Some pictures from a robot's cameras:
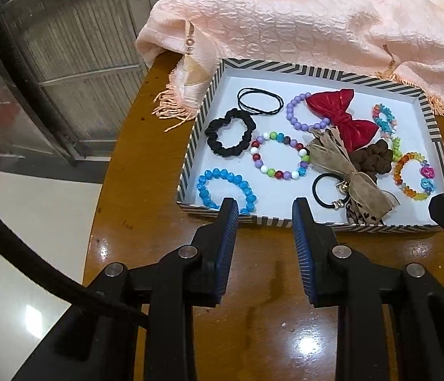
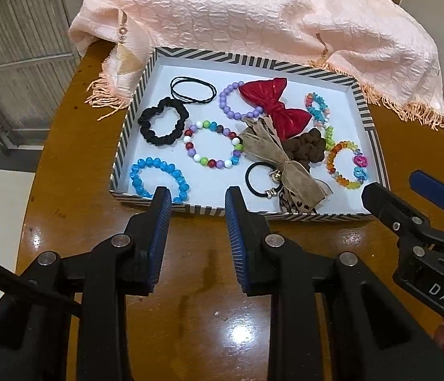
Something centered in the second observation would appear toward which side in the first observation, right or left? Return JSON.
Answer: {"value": "right"}
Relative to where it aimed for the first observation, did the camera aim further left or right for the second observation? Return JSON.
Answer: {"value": "right"}
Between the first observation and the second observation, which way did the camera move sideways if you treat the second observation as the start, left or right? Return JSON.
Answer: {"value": "left"}
